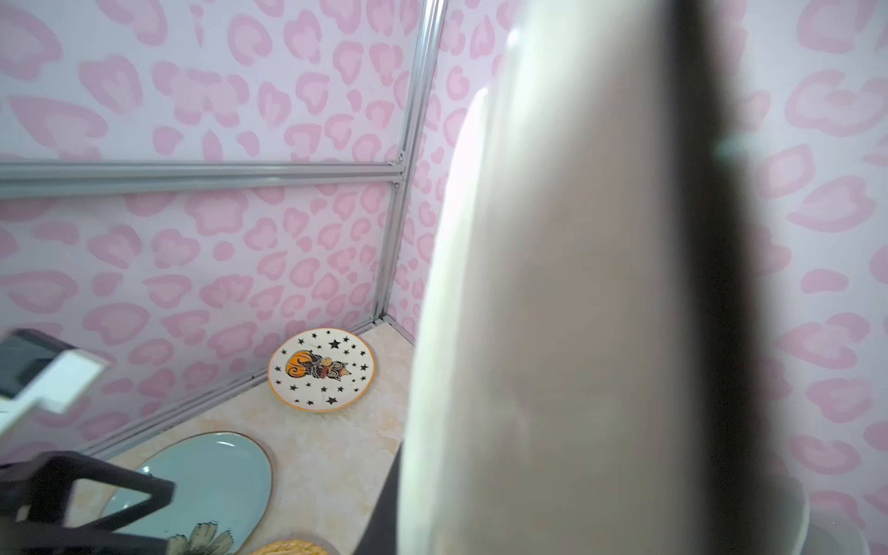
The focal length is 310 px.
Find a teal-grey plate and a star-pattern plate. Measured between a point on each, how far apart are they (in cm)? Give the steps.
Teal-grey plate: pixel (217, 467), depth ~ 48.9 cm
Star-pattern plate: pixel (322, 355), depth ~ 72.3 cm
Offset in the image plane ~ 13.4 cm
Depth offset = 72.3 - 48.9 = 23.4 cm
Distance = sqrt(offset in the image plane**2 + depth offset**2) = sqrt(13.4**2 + 23.4**2) = 27.0 cm
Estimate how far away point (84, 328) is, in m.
0.45
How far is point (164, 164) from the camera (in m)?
0.41
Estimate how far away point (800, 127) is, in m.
0.38
